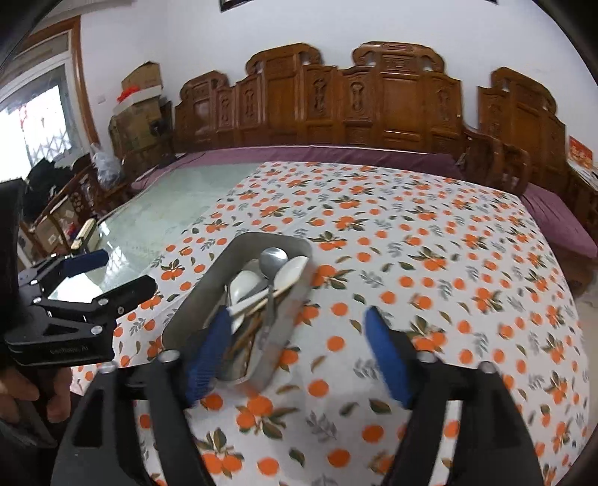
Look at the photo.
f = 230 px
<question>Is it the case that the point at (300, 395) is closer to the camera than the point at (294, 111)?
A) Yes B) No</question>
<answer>A</answer>
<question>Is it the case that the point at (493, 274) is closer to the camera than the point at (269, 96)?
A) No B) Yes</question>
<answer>B</answer>
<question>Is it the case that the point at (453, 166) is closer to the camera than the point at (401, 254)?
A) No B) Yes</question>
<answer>A</answer>
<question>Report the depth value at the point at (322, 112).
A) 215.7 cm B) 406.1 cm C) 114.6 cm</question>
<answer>C</answer>
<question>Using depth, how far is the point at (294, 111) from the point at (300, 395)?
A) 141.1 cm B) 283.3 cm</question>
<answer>A</answer>
